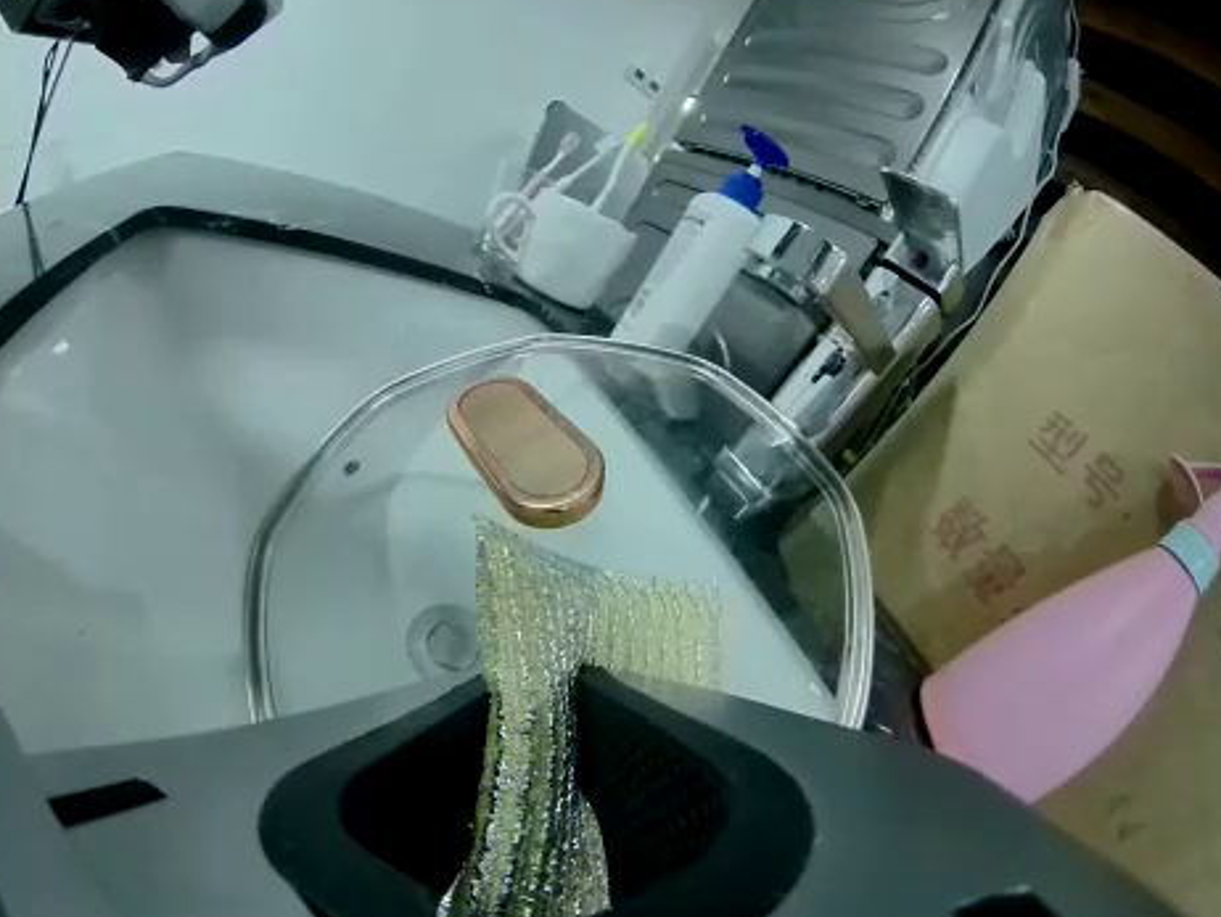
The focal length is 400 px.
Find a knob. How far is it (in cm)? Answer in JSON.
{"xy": [527, 453], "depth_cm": 13.2}
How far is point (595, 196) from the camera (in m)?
0.404
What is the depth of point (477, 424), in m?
0.144
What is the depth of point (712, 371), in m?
0.245
